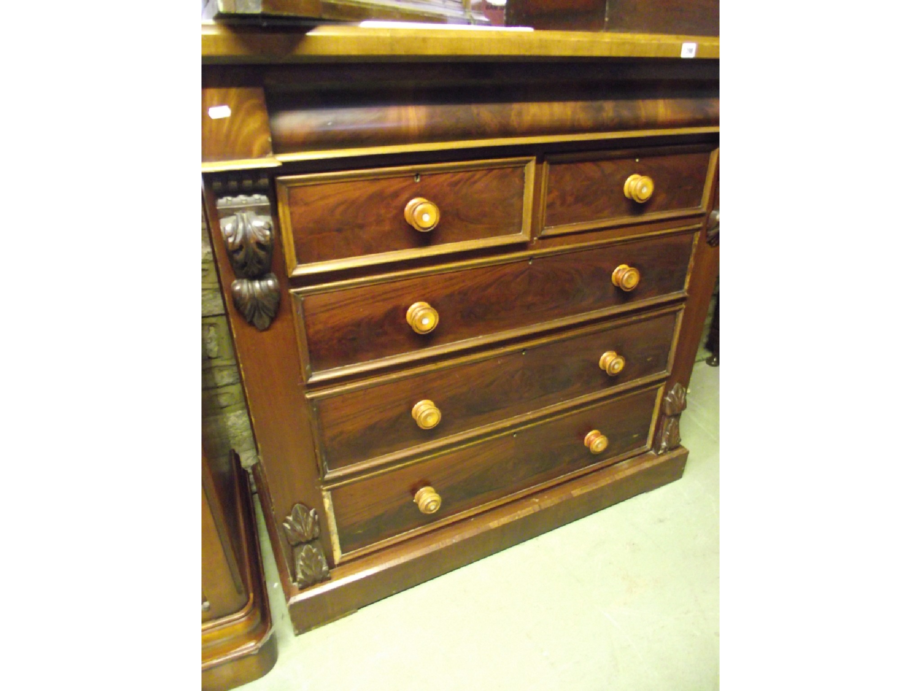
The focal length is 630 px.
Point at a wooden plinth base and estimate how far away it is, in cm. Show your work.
Location: (469, 538)
Edge pixels: (288, 601), (686, 461)
Size in the image = √((686 - 288)² + (601 - 461)²) = 422 px
Physical size ≈ 104.6 cm
Depth = focal length × physical size / size in the image = 630 × 104.6 / 422 = 156.2 cm
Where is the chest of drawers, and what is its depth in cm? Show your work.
Location: (456, 285)
Edge pixels: (373, 599), (520, 37)
Size in the image = √((520 - 373)² + (599 - 37)²) = 581 px
Physical size ≈ 117.6 cm
Depth = focal length × physical size / size in the image = 630 × 117.6 / 581 = 127.5 cm
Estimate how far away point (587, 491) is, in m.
1.711
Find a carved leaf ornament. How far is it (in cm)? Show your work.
Location: (251, 258)
Edge pixels: (241, 196), (261, 330)
Size in the image = √((261 - 241)² + (330 - 196)²) = 135 px
Physical size ≈ 22.3 cm
Depth = focal length × physical size / size in the image = 630 × 22.3 / 135 = 104.1 cm
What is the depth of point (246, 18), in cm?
91.6
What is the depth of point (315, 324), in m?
1.170
